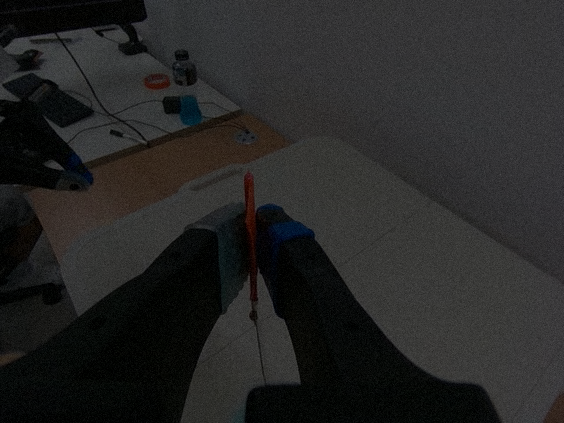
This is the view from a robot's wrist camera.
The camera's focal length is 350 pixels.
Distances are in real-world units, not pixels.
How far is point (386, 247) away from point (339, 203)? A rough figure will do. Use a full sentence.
The actual distance between point (386, 247) and point (339, 203) is close to 11cm.
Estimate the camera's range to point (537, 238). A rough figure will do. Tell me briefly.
From the viewpoint of this photo, point (537, 238) is 61cm away.
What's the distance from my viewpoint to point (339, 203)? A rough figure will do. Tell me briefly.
Point (339, 203) has a depth from the camera of 59cm.
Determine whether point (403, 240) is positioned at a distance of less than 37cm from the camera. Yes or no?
no
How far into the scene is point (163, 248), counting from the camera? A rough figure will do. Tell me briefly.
In this image, the depth of point (163, 248) is roughly 50cm.
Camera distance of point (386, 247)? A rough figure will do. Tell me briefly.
The depth of point (386, 247) is 53cm.
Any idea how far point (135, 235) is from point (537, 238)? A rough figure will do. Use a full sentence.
The vector from point (135, 235) to point (537, 238) has a length of 68cm.
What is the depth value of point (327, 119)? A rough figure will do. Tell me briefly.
The range from the camera to point (327, 119) is 90cm.
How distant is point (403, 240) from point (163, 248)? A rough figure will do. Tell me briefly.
The Euclidean distance from point (163, 248) to point (403, 240) measures 36cm.
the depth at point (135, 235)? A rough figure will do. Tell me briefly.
The distance between the lens and point (135, 235) is 51cm.
